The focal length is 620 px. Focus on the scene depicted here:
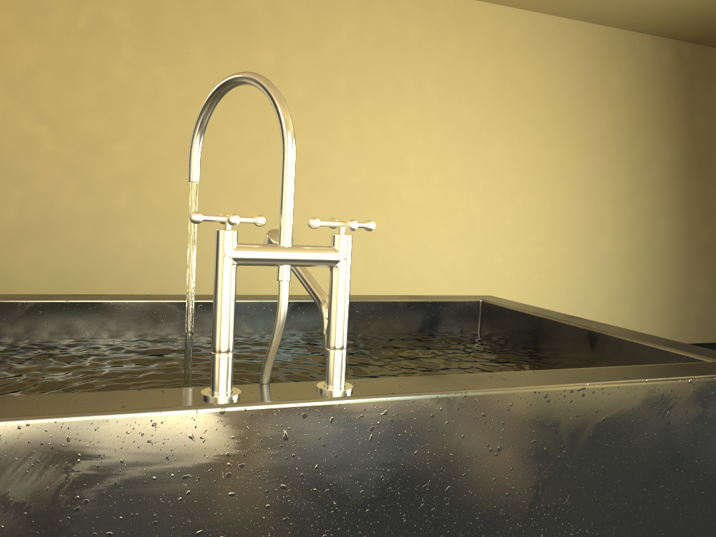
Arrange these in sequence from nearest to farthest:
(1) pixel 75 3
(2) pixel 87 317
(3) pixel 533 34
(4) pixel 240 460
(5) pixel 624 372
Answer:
(4) pixel 240 460
(5) pixel 624 372
(2) pixel 87 317
(1) pixel 75 3
(3) pixel 533 34

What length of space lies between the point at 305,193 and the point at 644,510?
3.44 m

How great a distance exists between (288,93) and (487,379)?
351cm

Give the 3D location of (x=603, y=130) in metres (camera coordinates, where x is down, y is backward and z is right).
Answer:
(-1.07, -5.14, 2.03)

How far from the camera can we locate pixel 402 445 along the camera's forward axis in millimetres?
897

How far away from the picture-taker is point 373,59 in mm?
4379

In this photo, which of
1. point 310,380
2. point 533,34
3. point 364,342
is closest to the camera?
point 310,380

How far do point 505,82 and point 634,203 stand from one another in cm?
162

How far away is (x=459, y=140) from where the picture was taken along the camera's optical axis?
4.67 metres

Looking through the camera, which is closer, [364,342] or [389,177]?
[364,342]

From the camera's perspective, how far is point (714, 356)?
1.28 m

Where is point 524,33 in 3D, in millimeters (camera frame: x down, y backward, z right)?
(-1743, -4799, 1291)

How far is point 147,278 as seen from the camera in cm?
396

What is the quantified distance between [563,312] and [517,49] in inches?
84.3

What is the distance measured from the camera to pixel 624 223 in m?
5.30

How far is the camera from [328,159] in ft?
14.2

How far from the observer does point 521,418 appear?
97cm

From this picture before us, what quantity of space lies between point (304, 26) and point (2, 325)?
319cm

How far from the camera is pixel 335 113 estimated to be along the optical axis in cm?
431

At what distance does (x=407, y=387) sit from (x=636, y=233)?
5.02m

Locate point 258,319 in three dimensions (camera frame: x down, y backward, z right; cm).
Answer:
(18, -180, -29)

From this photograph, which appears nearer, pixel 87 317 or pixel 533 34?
pixel 87 317

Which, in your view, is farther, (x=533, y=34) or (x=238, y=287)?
(x=533, y=34)
